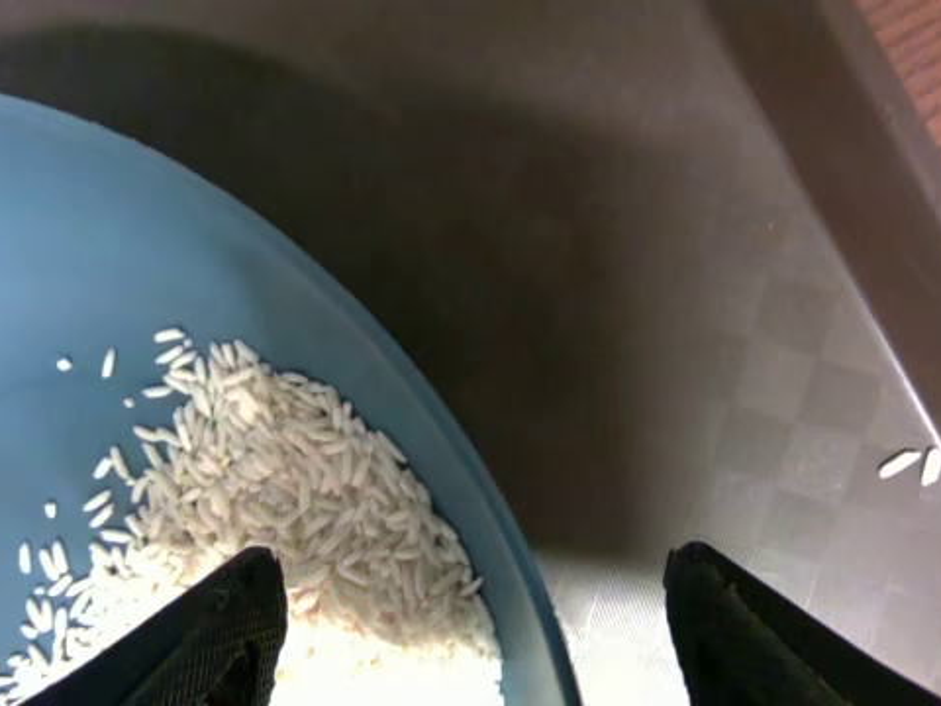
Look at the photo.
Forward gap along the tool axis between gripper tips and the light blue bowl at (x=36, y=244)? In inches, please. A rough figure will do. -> approx. 2 in
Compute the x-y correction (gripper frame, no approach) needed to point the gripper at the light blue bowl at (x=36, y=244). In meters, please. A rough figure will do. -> left: 0.08 m, then up: 0.04 m
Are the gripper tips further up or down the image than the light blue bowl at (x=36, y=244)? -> down
